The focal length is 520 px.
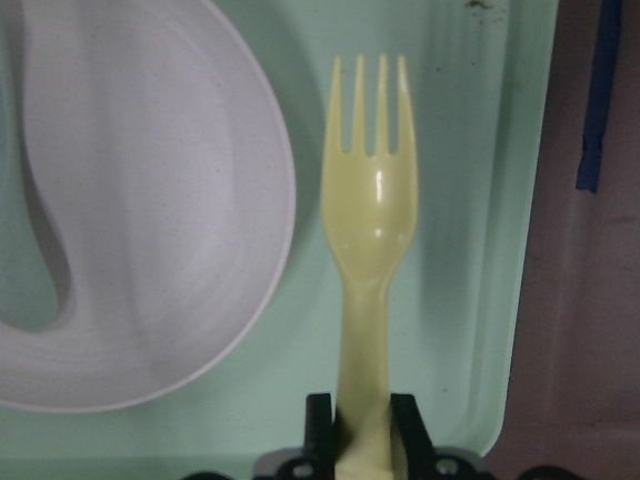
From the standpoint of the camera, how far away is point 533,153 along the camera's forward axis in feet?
0.728

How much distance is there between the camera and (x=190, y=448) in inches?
10.55

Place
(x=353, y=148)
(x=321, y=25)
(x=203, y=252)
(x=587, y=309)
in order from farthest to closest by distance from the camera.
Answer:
(x=587, y=309)
(x=203, y=252)
(x=321, y=25)
(x=353, y=148)

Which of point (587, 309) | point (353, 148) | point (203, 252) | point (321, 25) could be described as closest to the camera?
point (353, 148)

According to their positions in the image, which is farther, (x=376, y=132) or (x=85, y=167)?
(x=85, y=167)

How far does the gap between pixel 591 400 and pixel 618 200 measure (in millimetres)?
108

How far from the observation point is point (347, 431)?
14.8cm

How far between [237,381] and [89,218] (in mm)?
105

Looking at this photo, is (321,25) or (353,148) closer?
(353,148)

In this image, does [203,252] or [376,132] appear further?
[203,252]

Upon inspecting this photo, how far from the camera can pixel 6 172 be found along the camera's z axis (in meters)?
0.219

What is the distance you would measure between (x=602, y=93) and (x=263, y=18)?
0.487 ft

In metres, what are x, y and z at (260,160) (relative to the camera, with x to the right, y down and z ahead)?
(-0.024, -0.033, 0.213)

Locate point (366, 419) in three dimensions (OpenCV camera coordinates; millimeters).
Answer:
(13, 52, 148)

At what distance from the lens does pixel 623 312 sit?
0.255m

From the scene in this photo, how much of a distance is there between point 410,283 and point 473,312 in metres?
0.036

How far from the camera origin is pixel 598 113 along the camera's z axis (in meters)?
0.226

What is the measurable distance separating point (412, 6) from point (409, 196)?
9.4 cm

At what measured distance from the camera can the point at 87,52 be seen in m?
0.207

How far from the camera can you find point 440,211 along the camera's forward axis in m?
0.235

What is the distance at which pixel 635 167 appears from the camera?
0.767 feet

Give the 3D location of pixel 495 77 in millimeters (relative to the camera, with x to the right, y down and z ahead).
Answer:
(74, -69, 218)

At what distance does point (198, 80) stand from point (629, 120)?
18.7 centimetres
